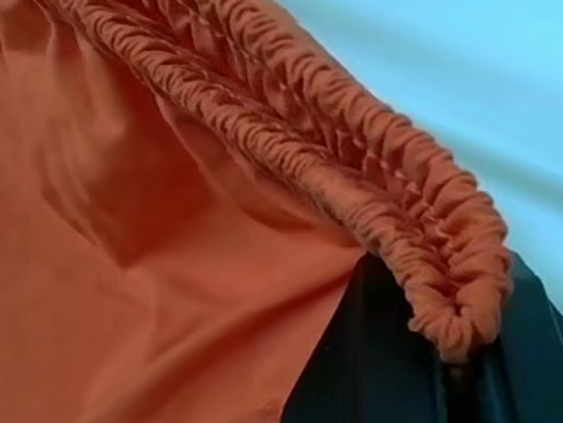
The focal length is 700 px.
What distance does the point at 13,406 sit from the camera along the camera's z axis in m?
0.14

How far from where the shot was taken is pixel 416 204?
0.243 ft

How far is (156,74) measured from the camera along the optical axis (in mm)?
104

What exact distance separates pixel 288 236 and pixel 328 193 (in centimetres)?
3.1

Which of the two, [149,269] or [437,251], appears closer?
[437,251]

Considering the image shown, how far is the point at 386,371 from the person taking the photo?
0.06 m

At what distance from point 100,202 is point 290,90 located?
5.7 centimetres

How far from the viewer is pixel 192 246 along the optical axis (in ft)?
0.41

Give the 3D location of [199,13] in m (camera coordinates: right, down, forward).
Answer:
(-0.011, -0.027, 0.096)

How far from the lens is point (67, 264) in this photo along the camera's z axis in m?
0.14

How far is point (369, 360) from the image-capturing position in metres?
0.06

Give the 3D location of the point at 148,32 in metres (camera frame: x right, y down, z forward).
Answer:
(-0.020, -0.027, 0.106)

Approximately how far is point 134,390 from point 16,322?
3.6 centimetres

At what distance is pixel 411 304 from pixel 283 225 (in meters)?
0.04

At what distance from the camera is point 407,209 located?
0.245 feet

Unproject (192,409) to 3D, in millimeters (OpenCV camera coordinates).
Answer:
(-14, 33, 117)

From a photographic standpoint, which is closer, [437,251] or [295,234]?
[437,251]

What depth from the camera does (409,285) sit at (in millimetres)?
68
